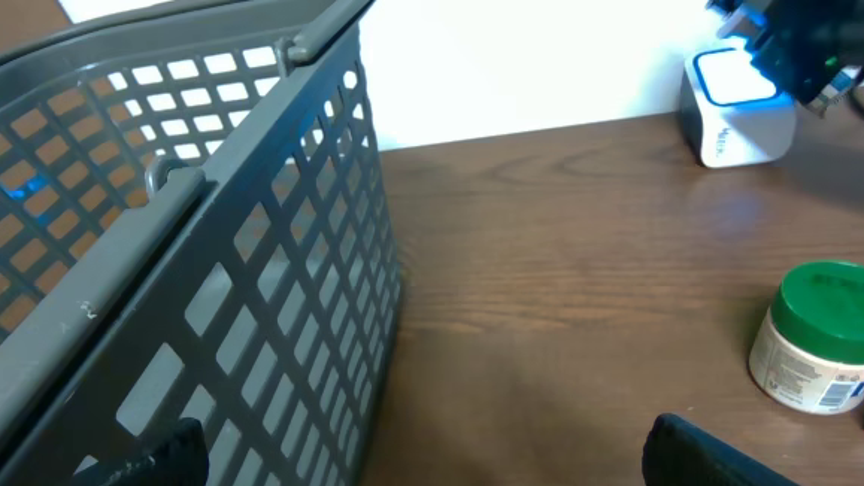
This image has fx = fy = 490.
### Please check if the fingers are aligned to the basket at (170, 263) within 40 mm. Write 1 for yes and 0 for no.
0

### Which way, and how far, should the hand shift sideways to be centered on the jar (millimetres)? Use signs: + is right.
236

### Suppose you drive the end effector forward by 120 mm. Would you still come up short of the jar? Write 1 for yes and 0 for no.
1

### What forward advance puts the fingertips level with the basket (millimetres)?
41

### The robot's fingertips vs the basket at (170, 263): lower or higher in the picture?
lower

